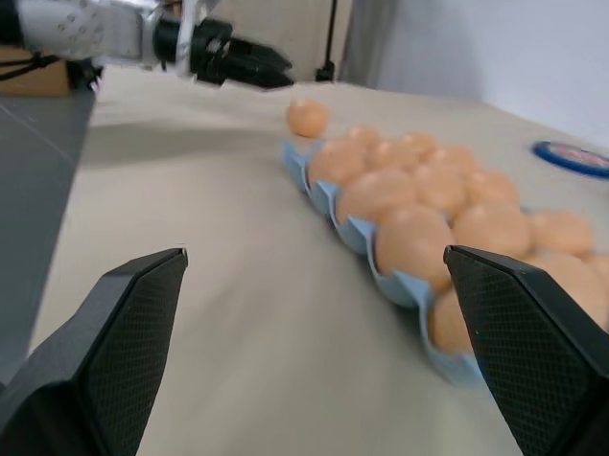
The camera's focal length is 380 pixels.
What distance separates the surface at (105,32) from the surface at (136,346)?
The surface at (136,346) lies at a distance from the surface at (105,32) of about 33 cm.
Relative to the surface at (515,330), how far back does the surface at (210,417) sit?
Depth-wise, the surface at (210,417) exceeds the surface at (515,330) by 6 cm.
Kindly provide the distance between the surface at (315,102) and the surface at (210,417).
The surface at (315,102) and the surface at (210,417) sit about 36 cm from each other.
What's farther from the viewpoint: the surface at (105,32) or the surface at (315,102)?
In this photo, of the surface at (105,32) and the surface at (315,102), the more distant one is the surface at (315,102).
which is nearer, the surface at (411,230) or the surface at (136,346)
Weighing the surface at (411,230) against the surface at (136,346) for camera distance, the nearer is the surface at (136,346).
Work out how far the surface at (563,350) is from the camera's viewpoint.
From where the picture was taken, the surface at (563,350) is about 6 cm away.
